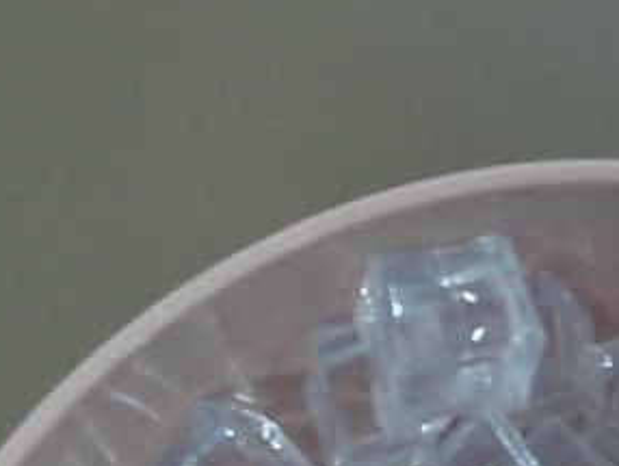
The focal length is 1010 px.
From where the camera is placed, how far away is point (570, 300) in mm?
162

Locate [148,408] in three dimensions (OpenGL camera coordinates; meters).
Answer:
(-0.023, -0.026, -0.151)

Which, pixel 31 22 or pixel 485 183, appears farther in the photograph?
pixel 31 22

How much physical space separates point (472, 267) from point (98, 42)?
14.0 centimetres

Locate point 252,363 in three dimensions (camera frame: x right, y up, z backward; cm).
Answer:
(-0.9, -2.0, -16.0)

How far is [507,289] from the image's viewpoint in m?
0.152

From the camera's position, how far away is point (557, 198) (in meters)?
0.141

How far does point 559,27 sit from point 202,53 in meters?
0.087

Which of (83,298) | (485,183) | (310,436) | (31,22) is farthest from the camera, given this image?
(31,22)

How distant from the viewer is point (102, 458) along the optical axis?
0.491ft

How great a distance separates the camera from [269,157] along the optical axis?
24.7 cm

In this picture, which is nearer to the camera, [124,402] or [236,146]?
[124,402]

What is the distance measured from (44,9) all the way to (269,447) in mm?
142

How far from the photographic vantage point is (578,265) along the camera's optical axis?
15.8 cm

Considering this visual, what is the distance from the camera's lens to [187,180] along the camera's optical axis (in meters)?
0.247

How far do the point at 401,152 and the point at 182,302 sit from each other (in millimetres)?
116

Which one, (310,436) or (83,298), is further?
(83,298)

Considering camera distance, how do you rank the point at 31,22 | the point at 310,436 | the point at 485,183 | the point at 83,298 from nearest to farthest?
the point at 485,183 < the point at 310,436 < the point at 83,298 < the point at 31,22

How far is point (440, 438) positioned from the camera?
6.25 inches

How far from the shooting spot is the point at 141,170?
0.816 ft

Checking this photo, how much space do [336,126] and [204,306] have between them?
115 mm

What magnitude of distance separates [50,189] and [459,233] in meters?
0.131

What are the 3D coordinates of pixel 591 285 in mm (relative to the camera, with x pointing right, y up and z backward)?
(47, -8, -163)
